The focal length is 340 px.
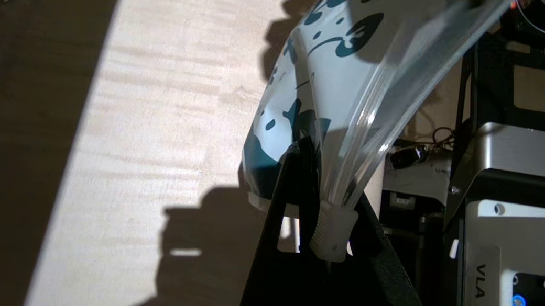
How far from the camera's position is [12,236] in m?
0.195

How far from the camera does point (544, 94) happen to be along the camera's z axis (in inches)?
15.07

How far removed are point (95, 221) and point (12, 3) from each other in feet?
0.494

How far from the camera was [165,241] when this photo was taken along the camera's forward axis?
0.683ft

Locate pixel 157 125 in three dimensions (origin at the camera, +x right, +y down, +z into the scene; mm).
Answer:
(-74, -17, 223)

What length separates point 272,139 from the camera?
0.440ft

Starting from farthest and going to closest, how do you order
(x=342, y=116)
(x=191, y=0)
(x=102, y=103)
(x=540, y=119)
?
1. (x=540, y=119)
2. (x=191, y=0)
3. (x=102, y=103)
4. (x=342, y=116)

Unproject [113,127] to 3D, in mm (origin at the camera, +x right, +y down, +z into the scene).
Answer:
(-100, -16, 218)

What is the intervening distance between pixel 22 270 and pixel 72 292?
0.097ft

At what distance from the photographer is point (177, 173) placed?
0.716 feet

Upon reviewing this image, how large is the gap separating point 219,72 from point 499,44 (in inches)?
13.74

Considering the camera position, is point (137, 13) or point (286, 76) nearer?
point (286, 76)

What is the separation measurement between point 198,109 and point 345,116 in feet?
0.516

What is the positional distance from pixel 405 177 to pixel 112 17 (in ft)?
2.373

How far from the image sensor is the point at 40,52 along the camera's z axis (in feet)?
0.725

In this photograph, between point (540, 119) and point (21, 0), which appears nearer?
point (21, 0)

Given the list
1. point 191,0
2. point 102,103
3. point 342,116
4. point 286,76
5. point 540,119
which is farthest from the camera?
point 540,119

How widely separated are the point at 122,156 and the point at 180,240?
0.209ft

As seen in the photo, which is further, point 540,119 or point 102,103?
point 540,119

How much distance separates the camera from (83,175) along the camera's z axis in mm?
209

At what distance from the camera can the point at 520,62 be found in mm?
390

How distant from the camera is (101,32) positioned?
0.229 m

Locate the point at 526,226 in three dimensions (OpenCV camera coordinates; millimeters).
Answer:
(219, 64, 281)
